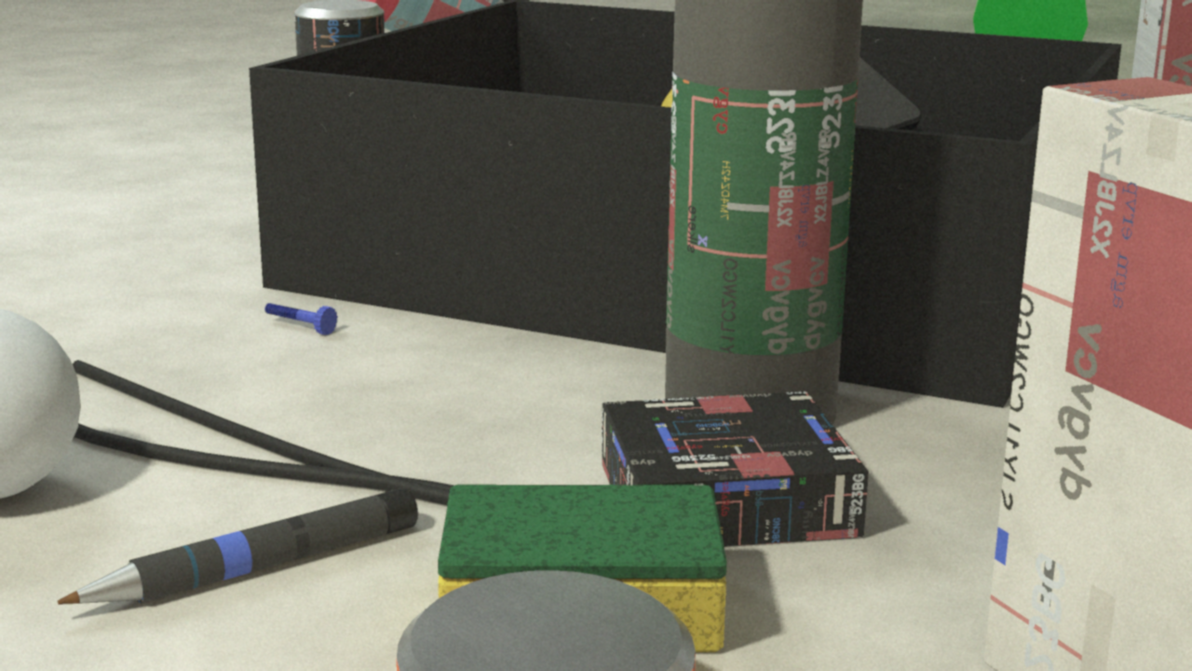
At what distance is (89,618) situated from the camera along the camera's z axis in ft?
1.732

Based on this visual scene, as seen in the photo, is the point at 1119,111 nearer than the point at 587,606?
Yes

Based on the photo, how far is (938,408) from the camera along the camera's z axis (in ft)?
2.331

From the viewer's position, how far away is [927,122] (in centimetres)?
98.6

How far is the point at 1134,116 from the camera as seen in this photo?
41.6cm

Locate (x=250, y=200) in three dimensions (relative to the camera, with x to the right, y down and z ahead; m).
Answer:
(-0.227, -0.088, 1.041)

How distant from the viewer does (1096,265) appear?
437 millimetres

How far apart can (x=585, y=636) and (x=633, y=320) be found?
0.338 m

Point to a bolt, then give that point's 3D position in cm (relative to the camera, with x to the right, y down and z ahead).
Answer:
(319,319), at (-13.7, -0.8, 78.7)

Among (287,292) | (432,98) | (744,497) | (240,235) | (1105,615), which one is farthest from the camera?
(240,235)

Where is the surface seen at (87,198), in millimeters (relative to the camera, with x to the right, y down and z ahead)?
(-334, -89, 1041)

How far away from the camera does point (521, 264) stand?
79.4 cm

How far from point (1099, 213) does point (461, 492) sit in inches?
9.15

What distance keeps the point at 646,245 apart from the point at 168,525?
27.4 cm

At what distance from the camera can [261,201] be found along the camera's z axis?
849mm

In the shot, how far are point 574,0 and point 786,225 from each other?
1.388m

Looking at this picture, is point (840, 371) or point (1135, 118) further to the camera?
point (840, 371)

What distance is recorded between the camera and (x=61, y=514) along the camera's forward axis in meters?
0.601
